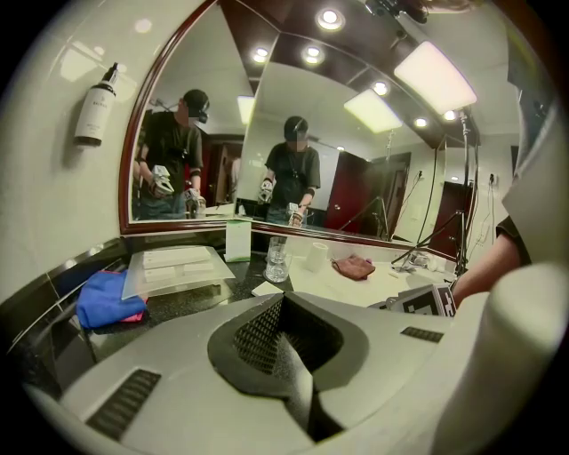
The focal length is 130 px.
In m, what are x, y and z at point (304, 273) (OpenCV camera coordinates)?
(0.090, 0.181, 0.485)

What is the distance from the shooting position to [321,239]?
0.59m

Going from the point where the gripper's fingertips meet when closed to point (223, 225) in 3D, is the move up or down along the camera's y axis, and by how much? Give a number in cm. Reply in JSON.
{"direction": "up", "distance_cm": 5.3}

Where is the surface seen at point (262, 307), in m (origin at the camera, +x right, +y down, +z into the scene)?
(-0.012, 0.054, 0.079)

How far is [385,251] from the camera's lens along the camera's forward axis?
0.68m

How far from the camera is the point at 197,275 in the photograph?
0.29 m

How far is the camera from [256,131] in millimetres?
1666

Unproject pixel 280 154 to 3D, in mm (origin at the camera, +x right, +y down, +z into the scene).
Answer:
(-2, -616, 1078)

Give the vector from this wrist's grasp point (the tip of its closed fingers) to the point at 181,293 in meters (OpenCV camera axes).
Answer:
(-0.249, 0.114, 0.152)

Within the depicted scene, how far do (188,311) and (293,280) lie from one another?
0.32 meters

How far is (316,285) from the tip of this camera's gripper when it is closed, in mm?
362

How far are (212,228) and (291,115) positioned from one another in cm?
190.5

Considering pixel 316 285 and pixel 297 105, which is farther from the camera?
pixel 297 105

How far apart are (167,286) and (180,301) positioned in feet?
0.15

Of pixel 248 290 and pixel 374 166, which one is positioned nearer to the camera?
pixel 248 290

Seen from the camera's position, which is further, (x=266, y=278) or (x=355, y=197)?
(x=355, y=197)

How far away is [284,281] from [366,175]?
226.9 cm

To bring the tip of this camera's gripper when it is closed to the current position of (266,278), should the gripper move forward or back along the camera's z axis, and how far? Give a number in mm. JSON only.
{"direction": "forward", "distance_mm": 299}

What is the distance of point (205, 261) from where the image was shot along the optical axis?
0.35 meters

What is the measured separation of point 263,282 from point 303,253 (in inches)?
10.57

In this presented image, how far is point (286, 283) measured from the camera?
1.340 feet

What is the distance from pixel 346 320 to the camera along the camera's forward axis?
58 mm

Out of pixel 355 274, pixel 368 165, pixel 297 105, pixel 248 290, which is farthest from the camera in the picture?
pixel 368 165

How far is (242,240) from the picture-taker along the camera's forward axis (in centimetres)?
47.8

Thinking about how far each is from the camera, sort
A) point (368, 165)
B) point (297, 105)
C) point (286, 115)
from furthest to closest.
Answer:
point (368, 165)
point (286, 115)
point (297, 105)

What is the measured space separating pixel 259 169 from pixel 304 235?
1553 millimetres

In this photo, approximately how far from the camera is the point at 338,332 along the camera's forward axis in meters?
0.05
